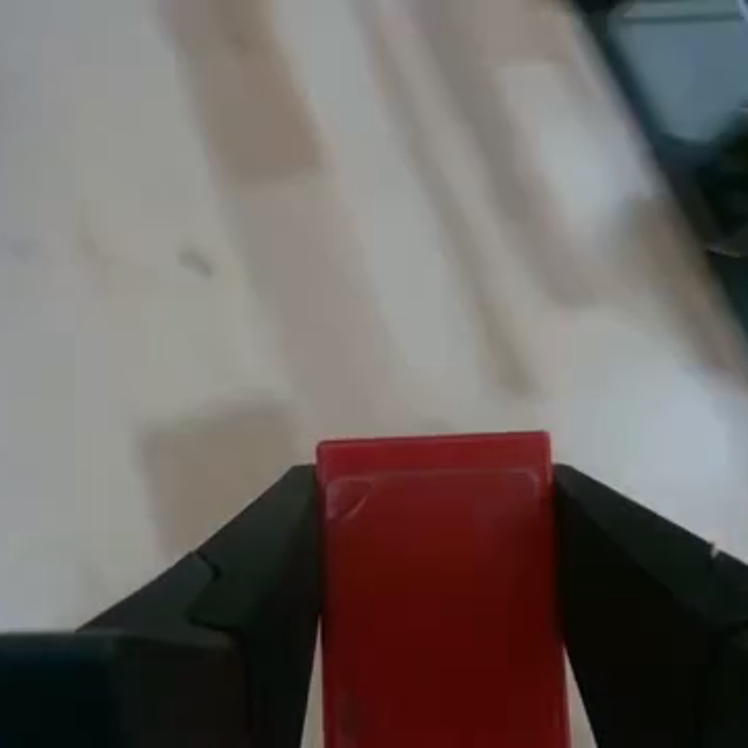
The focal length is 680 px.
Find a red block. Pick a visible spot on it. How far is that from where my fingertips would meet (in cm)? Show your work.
Where the fingertips would meet: pixel (440, 498), depth ≈ 11.0 cm
Red block: pixel (441, 605), depth ≈ 9.1 cm
Forward = object depth - fingertip depth = 9.1 - 11.0 = -1.9 cm
Right of the fingertips ≈ -0.2 cm
Down from the fingertips ≈ 1.1 cm
Total distance = √(forward² + right² + down²) = √((-1.9)² + (-0.2)² + 1.1²) = 2.2 cm
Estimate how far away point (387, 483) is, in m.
0.093
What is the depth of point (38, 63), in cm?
22.6
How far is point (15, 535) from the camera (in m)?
0.181
